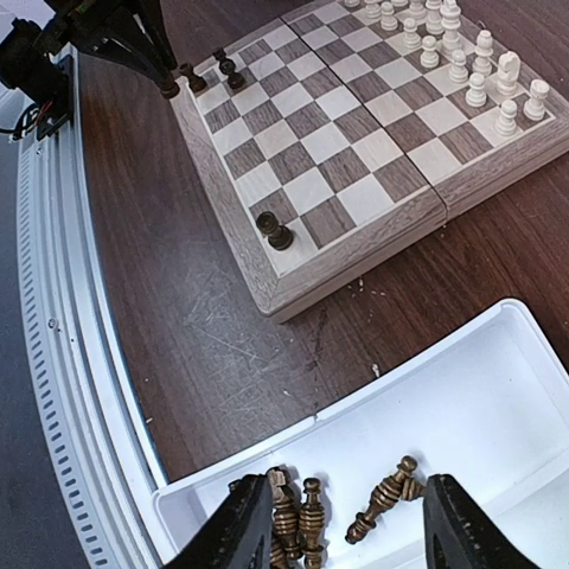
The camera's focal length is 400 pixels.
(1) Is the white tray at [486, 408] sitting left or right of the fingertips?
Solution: right
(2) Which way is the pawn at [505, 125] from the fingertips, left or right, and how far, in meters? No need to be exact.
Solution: right: 0.12 m
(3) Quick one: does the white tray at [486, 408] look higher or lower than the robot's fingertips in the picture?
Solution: higher
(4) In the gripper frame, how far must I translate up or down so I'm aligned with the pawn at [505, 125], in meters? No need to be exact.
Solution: up: 0.09 m
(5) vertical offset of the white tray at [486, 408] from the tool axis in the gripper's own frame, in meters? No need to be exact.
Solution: down: 0.08 m
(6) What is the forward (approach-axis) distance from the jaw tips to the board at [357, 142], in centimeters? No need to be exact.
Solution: 24 cm
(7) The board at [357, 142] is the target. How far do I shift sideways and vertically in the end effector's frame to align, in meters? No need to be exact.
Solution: right: 0.01 m / up: 0.07 m
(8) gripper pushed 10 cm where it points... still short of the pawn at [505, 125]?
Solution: yes
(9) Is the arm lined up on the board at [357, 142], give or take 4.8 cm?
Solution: no
